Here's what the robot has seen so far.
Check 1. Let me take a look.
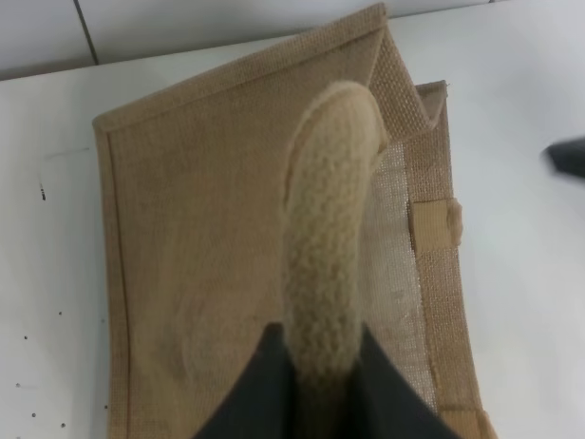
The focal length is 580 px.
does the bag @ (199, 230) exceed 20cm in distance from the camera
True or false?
true
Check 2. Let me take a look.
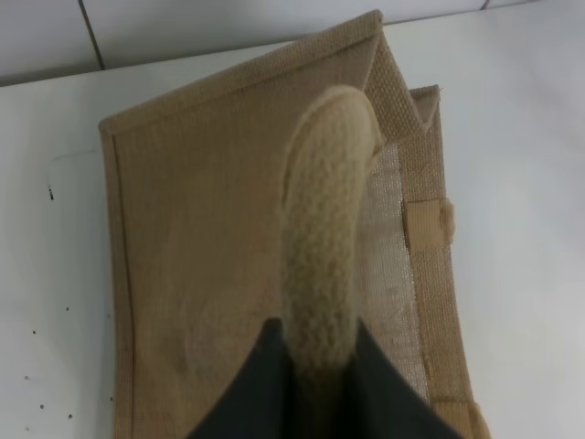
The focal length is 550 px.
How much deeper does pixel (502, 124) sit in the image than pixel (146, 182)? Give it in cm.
10.4cm
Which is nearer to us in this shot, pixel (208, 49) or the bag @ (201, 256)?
the bag @ (201, 256)
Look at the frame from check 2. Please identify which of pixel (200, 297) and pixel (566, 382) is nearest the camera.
pixel (200, 297)
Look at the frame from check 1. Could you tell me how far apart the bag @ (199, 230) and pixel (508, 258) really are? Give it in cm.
28.4cm
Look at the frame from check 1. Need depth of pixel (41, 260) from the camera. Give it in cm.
48.4cm
